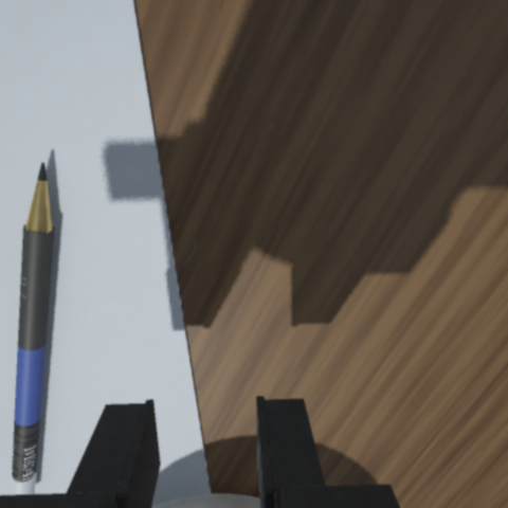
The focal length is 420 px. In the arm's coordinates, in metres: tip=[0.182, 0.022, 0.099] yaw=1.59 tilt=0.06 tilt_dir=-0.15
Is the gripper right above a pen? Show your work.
Pen: pixel (32, 337)
Spot straight below the gripper: (213, 356)
Gap right in the image ≈ -0.057 m
Gap up in the image ≈ 0.015 m
Image right, in the arm's axes = (cos(yaw), sin(yaw)) = (cos(1.59), sin(1.59)) = (-0.019, 1.000)
Image up, in the arm's axes = (-sin(yaw), cos(yaw)) = (-1.000, -0.019)
Move = gap right * image right + gap up * image up = -0.057 * (-0.019, 1.000) + 0.015 * (-1.000, -0.019) = (-0.014, -0.057) m
Goal = tip + move = (0.182, 0.022) + (-0.014, -0.057) = (0.168, -0.035) m
Length of the move = sqrt((-0.014)^2 + (-0.057)^2) = 0.059 m
Lined up (within 0.02 m)? 0.059 >= 0.02, so no
